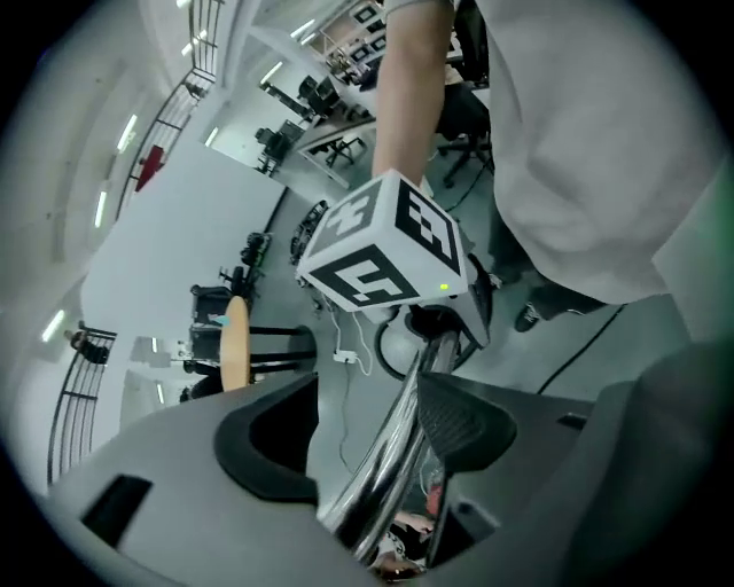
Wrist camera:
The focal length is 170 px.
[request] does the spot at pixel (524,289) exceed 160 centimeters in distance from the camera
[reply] No
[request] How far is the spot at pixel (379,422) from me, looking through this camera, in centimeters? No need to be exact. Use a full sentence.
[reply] The spot at pixel (379,422) lies at roughly 115 centimeters from the camera.
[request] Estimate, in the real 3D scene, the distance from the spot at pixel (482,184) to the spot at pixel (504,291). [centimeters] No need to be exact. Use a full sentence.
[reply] Measured point to point, the spot at pixel (482,184) and the spot at pixel (504,291) are 80 centimeters apart.
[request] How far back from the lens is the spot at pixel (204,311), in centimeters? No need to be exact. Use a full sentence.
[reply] Along the camera's viewing axis, the spot at pixel (204,311) is 245 centimeters out.
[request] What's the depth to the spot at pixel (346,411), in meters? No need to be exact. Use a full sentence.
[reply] The spot at pixel (346,411) has a depth from the camera of 1.35 meters.
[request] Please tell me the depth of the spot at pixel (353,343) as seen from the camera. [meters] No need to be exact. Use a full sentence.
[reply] In camera coordinates, the spot at pixel (353,343) has a depth of 1.44 meters.
